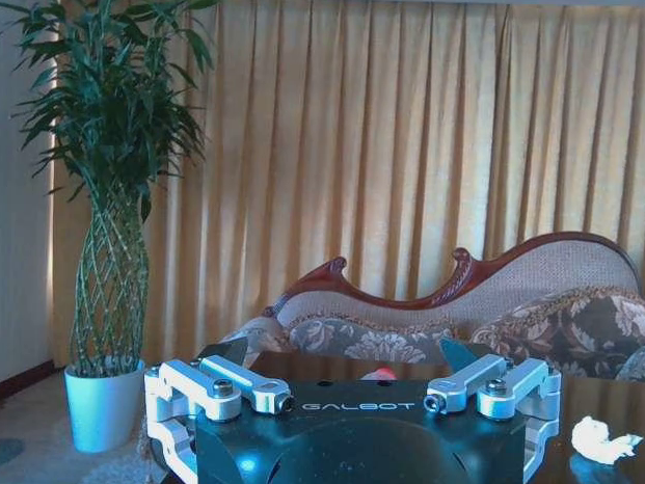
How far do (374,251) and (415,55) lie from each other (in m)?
1.169

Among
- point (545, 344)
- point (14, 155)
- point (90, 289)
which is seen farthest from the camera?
point (14, 155)

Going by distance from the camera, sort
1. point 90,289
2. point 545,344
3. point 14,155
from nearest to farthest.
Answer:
1. point 545,344
2. point 90,289
3. point 14,155

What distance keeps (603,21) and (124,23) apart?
2563 mm

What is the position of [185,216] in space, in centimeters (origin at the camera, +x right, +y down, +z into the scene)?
(-84.2, -15.6, 252.2)

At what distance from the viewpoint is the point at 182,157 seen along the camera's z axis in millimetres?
2502

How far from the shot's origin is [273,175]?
8.137 feet

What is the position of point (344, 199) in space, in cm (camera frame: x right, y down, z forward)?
(13.0, -25.1, 245.6)

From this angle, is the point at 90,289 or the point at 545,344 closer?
the point at 545,344

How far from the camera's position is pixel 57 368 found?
2584 mm

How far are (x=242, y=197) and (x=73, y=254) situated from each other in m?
1.112

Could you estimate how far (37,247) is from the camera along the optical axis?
244.4cm

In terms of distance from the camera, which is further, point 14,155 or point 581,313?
point 14,155

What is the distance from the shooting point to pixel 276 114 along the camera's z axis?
2.464 metres

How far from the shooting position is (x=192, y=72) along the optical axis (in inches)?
97.56

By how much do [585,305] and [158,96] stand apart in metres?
1.993

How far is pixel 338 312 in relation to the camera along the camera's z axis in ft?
5.930

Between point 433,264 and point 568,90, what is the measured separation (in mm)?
1274

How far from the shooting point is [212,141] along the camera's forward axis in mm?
2495

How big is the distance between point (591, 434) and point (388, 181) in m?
2.052

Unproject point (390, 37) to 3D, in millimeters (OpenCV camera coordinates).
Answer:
(394, -1191, 2401)

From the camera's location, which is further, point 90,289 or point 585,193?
point 585,193

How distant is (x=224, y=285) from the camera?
2532 mm
